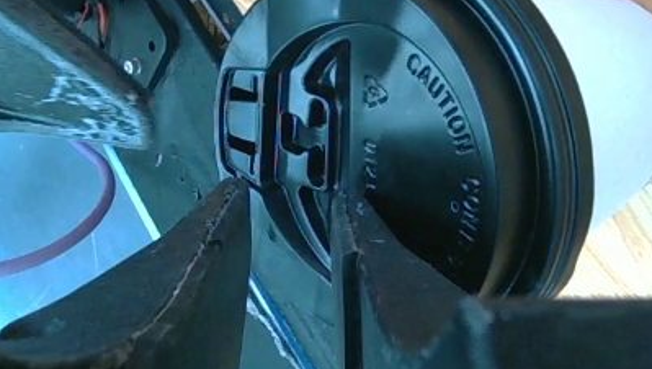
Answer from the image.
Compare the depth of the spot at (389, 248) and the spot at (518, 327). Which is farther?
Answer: the spot at (389, 248)
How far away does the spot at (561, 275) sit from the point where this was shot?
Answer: 12.6 centimetres
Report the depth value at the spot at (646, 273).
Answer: 22.9 centimetres
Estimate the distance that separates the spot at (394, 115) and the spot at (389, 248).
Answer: 3.6 centimetres
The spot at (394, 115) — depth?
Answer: 13.3 centimetres
